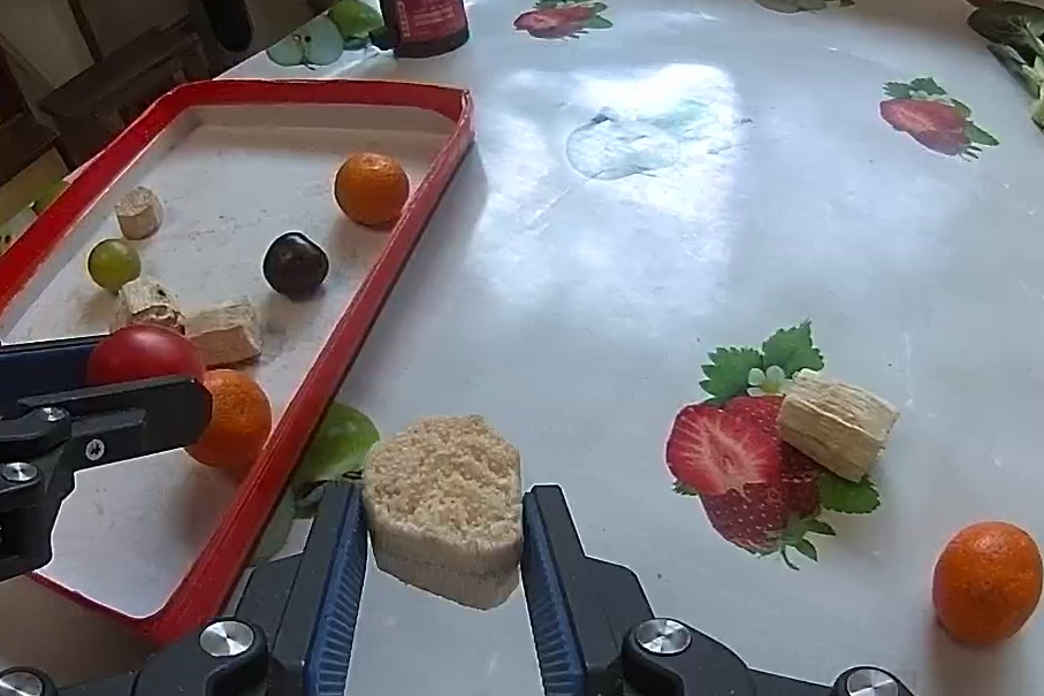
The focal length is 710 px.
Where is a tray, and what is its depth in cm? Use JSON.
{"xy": [294, 437], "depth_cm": 23.3}
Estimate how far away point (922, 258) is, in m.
0.255
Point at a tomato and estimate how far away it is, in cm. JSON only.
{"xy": [144, 353], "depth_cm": 17.9}
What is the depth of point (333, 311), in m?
0.298
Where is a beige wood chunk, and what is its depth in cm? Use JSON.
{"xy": [443, 521], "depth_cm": 11.5}
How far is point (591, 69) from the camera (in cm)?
41.1
